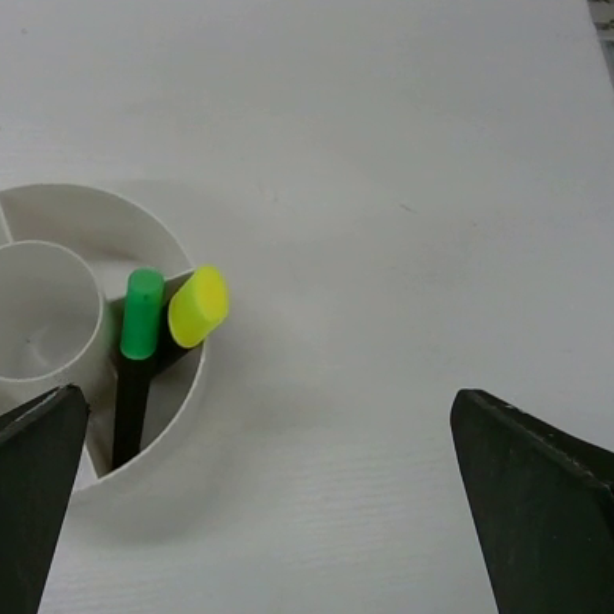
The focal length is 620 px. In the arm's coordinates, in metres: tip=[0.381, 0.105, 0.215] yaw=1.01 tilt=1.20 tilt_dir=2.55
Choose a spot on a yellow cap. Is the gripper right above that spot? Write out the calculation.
Yellow cap: pixel (198, 308)
Where the gripper would land: (237, 480)
Gap right in the image ≈ -0.020 m
Gap up in the image ≈ 0.056 m
Image right, in the arm's axes = (cos(yaw), sin(yaw)) = (cos(1.01), sin(1.01)) = (0.532, 0.847)
Image up, in the arm's axes = (-sin(yaw), cos(yaw)) = (-0.847, 0.532)
Move = gap right * image right + gap up * image up = -0.020 * (0.532, 0.847) + 0.056 * (-0.847, 0.532) = (-0.058, 0.013) m
New position = tip + move = (0.381, 0.105) + (-0.058, 0.013) = (0.323, 0.118) m
Length of the move = sqrt((-0.058)^2 + 0.013^2) = 0.059 m
Lined up (within 0.02 m)? 0.059 >= 0.02, so no
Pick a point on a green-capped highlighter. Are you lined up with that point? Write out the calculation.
Green-capped highlighter: pixel (146, 289)
Where the gripper would land: (237, 480)
Gap right in the image ≈ -0.042 m
Gap up in the image ≈ 0.067 m
Image right, in the arm's axes = (cos(yaw), sin(yaw)) = (cos(1.01), sin(1.01)) = (0.532, 0.847)
Image up, in the arm's axes = (-sin(yaw), cos(yaw)) = (-0.847, 0.532)
Move = gap right * image right + gap up * image up = -0.042 * (0.532, 0.847) + 0.067 * (-0.847, 0.532) = (-0.079, 0.000) m
New position = tip + move = (0.381, 0.105) + (-0.079, 0.000) = (0.302, 0.105) m
Length of the move = sqrt((-0.079)^2 + 0.000^2) = 0.079 m
Lined up (within 0.02 m)? 0.079 >= 0.02, so no
